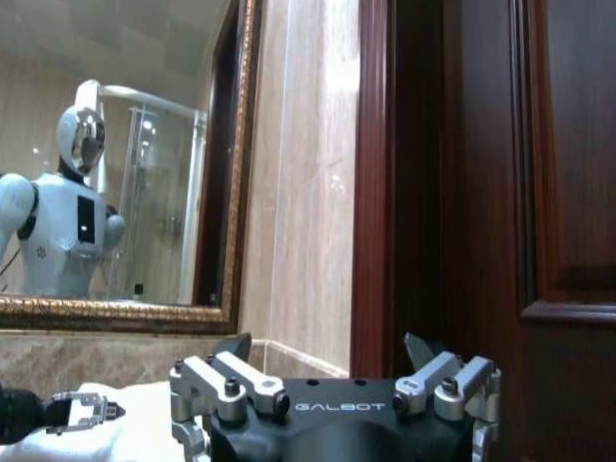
what depth is the point at [138, 393] at
Answer: about 564 millimeters
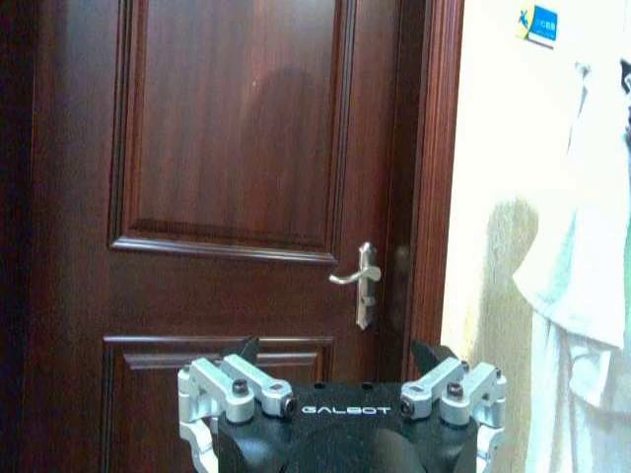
what depth is the point at [92, 318] at
Answer: about 560 millimeters
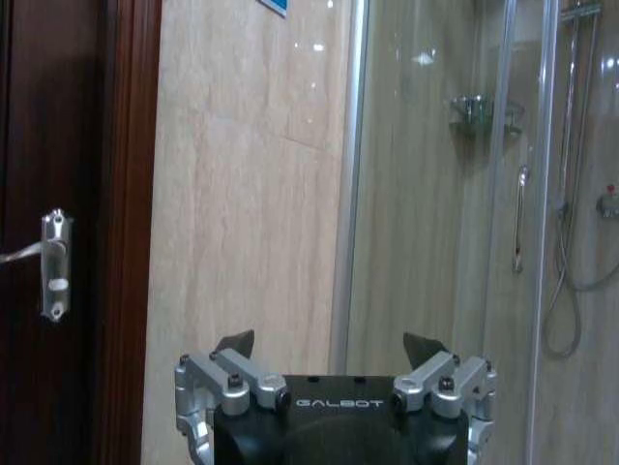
what depth is the point at [577, 155] at
Answer: about 1144 millimeters
